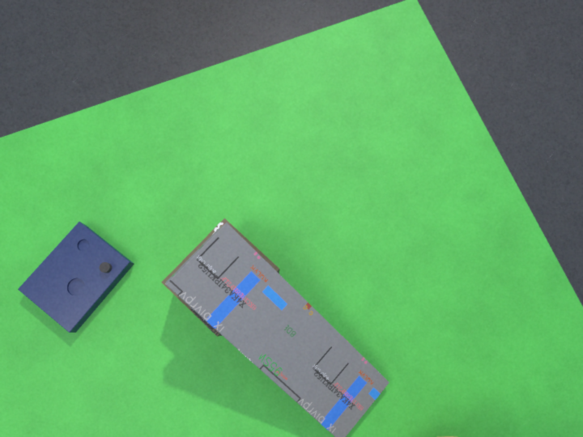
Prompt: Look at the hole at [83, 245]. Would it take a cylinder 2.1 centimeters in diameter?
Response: no

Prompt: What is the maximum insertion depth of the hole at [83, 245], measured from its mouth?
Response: 0.3 centimeters

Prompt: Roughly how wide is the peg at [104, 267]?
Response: 1.0 centimeters

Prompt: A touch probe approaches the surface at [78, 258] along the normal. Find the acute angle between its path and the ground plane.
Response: 90 deg

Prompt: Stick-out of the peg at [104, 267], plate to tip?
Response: 0.7 centimeters

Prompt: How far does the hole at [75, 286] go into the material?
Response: 0.3 centimeters

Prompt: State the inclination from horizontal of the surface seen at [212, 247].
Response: 21 deg

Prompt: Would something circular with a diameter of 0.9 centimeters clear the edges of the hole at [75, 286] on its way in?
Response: yes

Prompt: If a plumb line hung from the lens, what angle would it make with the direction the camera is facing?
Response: 14 deg

